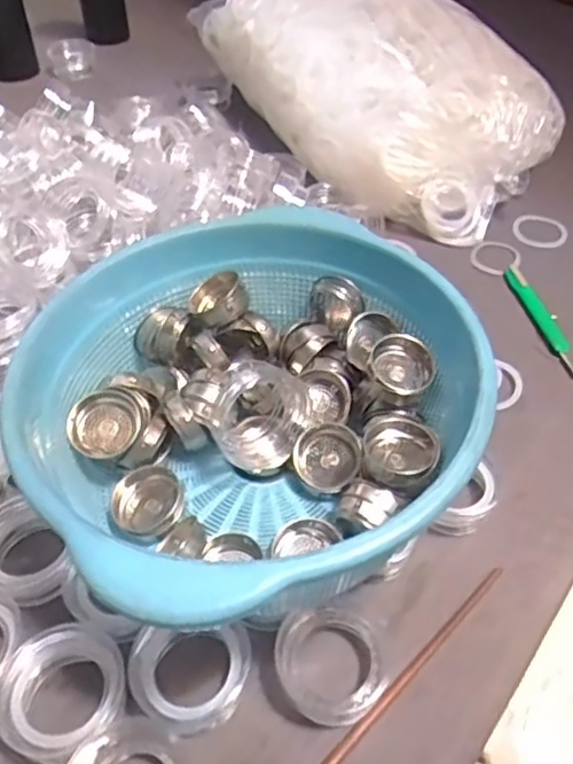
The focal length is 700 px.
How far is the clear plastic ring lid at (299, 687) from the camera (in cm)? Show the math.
Edge pixels: (330, 607), (330, 727)
True size ≈ 7.2 cm
Size in the image = 727 - 607 = 120 px
Distance from the camera = focal length * true size / size in the image = 700 * 7.2 / 120 = 42.0 cm
